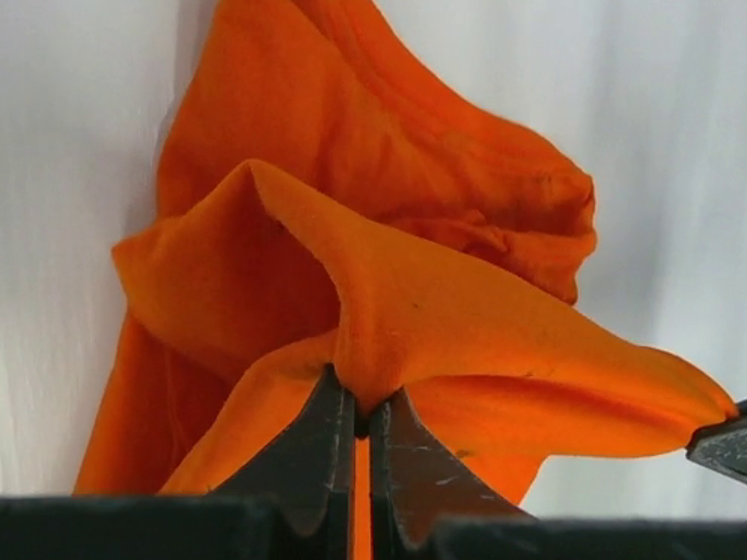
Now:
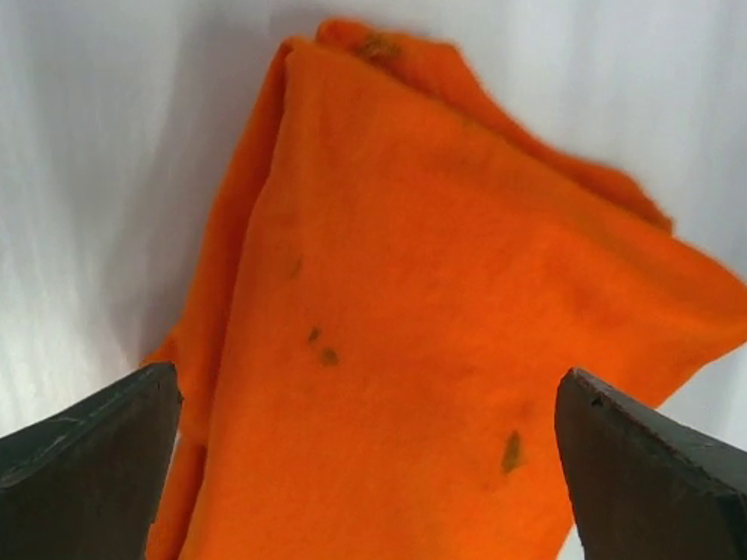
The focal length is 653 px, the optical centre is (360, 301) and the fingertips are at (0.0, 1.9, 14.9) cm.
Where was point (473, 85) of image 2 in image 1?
[385, 28]
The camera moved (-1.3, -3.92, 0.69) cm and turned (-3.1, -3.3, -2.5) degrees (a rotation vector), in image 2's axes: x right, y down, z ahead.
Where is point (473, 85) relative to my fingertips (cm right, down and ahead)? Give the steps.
In image 1: (385, 28)
Lens distortion: small
With the camera's turn undone = (385, 28) rotated by (3.1, 3.3, 2.5) degrees = (437, -14)
Disparity in y = -14 - 85 = -99 px
Pixels from centre = -14 - 301 = -315 px
Depth = (focal length × move down - pixels from centre × move ahead) / disparity = (653 × (-3.92) - (-315) × 0.69) / (-99) = (-2559.76 - (-217.35)) / (-99) = -2342.41 / (-99) = 23.7 cm
Right of the camera = (x - centre x) × depth / focal length = (473 - 360) × 23.7 / 653 = 4.1 cm
Down from the camera = (y - centre y) × depth / focal length = (85 - 301) × 23.7 / 653 = -7.8 cm
From the fingertips = (right, down, depth) - fingertips = (4.1, -7.8, 23.7) - (0.0, 1.9, 14.9) = (4.1, -9.7, 8.8) cm
Between the fingers? no
